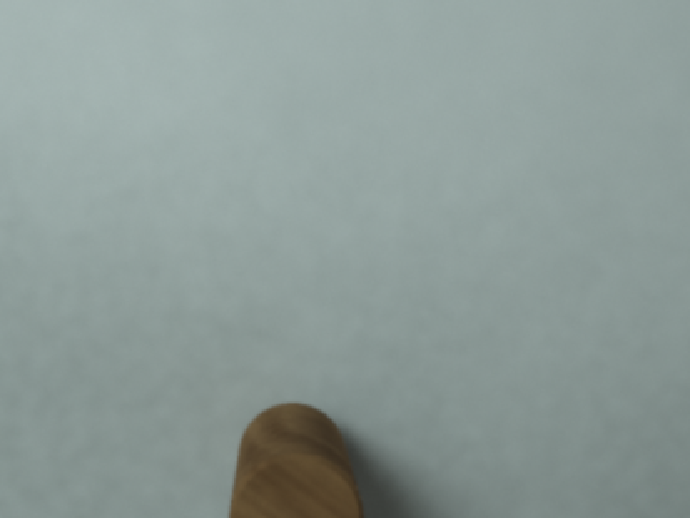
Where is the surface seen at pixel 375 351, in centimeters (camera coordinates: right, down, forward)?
(1.0, 3.1, 30.6)

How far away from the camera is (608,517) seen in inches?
12.40

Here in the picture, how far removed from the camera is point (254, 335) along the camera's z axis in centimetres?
30.2

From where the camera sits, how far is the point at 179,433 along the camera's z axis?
0.992 feet

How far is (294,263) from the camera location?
302 millimetres

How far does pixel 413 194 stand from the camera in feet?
0.996

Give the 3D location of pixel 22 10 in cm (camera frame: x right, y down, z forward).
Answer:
(-10.2, -7.9, 29.1)

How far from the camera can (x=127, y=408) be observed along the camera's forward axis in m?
0.300

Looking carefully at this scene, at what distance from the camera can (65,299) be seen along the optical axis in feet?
0.974

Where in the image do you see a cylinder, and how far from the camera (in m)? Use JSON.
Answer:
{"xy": [294, 495], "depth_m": 0.240}

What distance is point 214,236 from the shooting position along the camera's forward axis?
0.299 meters
